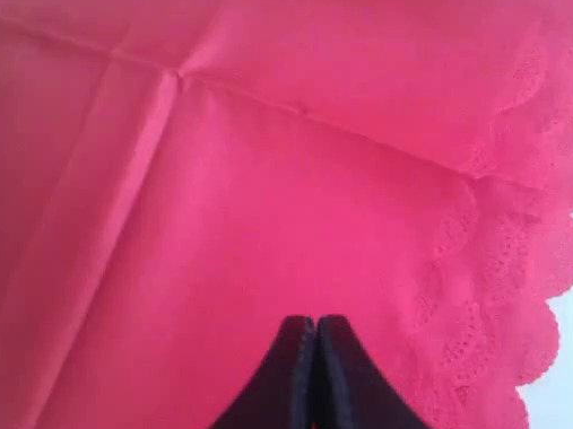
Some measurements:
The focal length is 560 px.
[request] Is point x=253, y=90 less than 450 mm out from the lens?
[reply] Yes.
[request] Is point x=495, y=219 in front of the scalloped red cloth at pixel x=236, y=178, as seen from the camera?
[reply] Yes.
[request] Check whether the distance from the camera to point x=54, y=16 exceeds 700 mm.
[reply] No.
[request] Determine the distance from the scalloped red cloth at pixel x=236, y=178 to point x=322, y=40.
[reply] ~80 mm.
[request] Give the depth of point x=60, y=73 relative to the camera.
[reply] ~330 mm.
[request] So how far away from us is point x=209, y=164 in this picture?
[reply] ~285 mm.
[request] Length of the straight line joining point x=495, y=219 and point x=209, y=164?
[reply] ~141 mm.
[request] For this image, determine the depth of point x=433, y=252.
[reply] ~239 mm.
